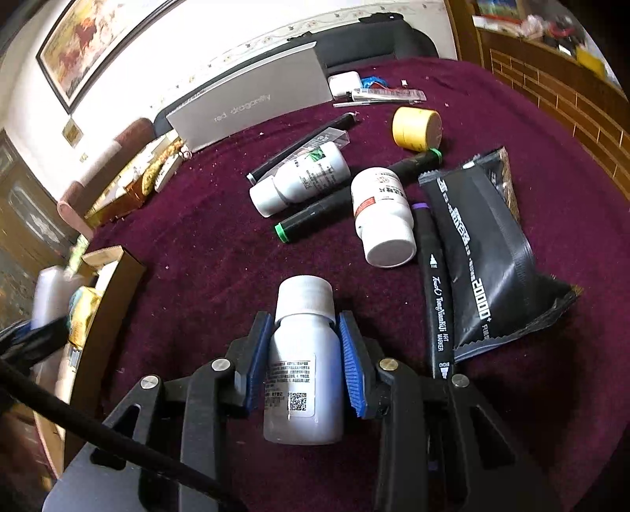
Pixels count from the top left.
What's the camera's distance to the point at (267, 294)? In m, please. Roughly is fine. Answer: 0.16
How far is the point at (199, 413) from the point at (372, 105)? In m, please. Roughly is fine. Answer: 0.35
Any idea how far the point at (329, 157) is from the point at (267, 294)? In m, please. Roughly is fine. Answer: 0.11
Depth of the point at (147, 160) minus depth of the point at (329, 157)? In m, please. Roughly is fine. Answer: 0.27
Along the viewing direction, how far away is the point at (128, 366)? In m, please. Roughly is fine. Answer: 0.16
